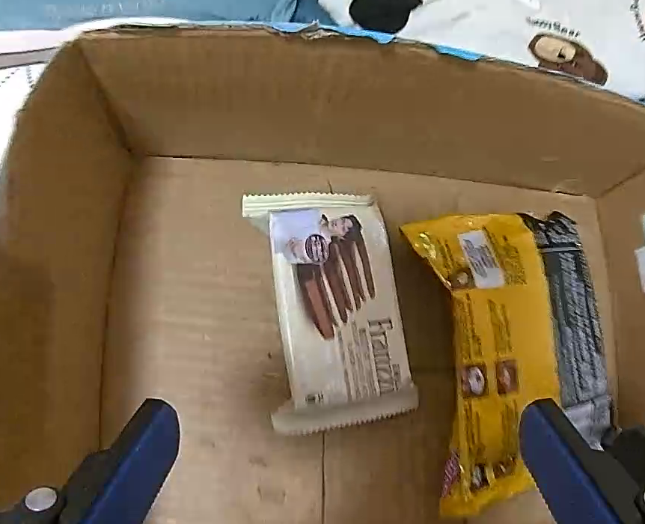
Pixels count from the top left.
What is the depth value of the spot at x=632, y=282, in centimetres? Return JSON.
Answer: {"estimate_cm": 26.7}
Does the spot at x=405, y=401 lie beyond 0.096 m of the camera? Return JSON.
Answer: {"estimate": true}
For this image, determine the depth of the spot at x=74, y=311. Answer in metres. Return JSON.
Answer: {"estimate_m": 0.189}
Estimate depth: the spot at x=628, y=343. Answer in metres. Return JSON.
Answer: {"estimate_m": 0.264}
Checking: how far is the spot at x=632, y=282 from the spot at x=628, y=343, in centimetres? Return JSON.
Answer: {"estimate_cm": 4.3}
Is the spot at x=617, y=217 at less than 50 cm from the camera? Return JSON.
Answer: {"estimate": true}
